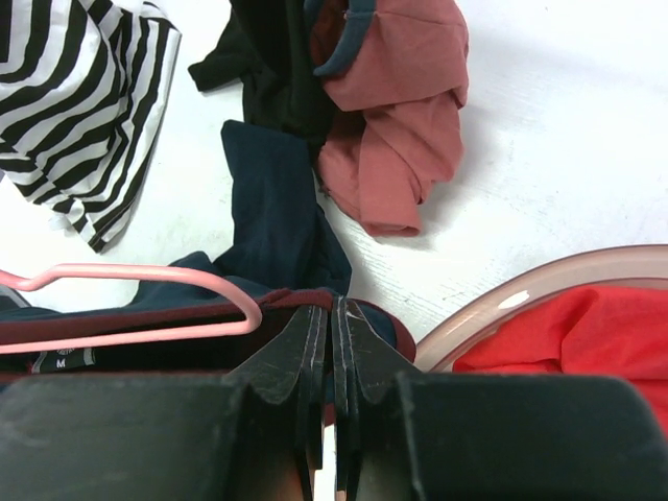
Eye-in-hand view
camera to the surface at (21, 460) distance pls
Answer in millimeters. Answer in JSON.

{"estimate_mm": 29}

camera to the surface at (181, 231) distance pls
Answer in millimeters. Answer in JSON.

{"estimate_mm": 520}

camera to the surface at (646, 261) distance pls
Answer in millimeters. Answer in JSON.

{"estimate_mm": 253}

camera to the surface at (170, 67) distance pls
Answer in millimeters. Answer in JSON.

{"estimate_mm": 585}

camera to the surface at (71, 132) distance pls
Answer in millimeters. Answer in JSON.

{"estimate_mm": 533}

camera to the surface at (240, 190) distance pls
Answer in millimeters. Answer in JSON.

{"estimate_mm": 412}

